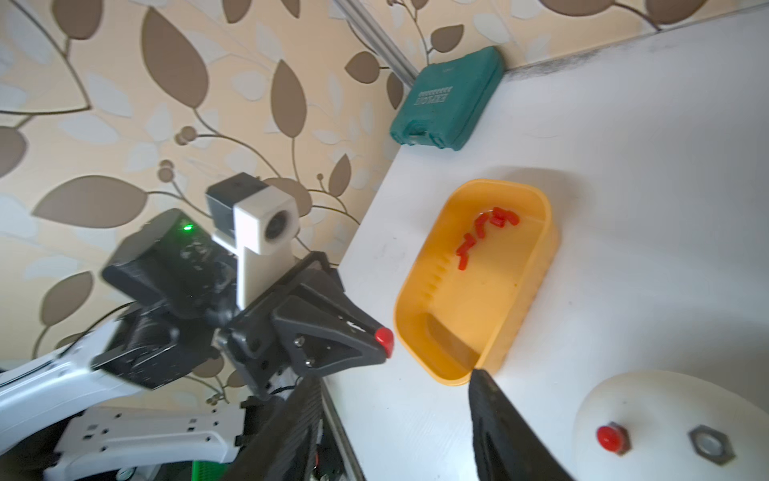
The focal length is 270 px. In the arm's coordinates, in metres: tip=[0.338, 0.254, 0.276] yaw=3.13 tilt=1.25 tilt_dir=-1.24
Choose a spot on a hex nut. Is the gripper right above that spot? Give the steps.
Hex nut: pixel (709, 444)
Spot straight below the gripper: (596, 429)
Offset right in the picture: about 0.071 m
Offset up in the picture: about -0.012 m
Picture right, in the arm's axes = (cos(yaw), sin(yaw)) = (cos(3.13), sin(3.13)) = (-1.000, 0.012)
Picture up, in the arm's axes = (-sin(yaw), cos(yaw)) = (-0.012, -1.000)
Move = offset right * picture right + offset up * picture up = 0.071 * (-1.000, 0.012) + (-0.012) * (-0.012, -1.000) = (-0.071, 0.013) m
Goal = tip + move = (0.338, 0.254) + (-0.071, 0.013) = (0.267, 0.267) m
Length of the move = sqrt((-0.071)^2 + 0.013^2) = 0.072 m
Lined up (within 0.02 m)? 0.072 >= 0.02, so no
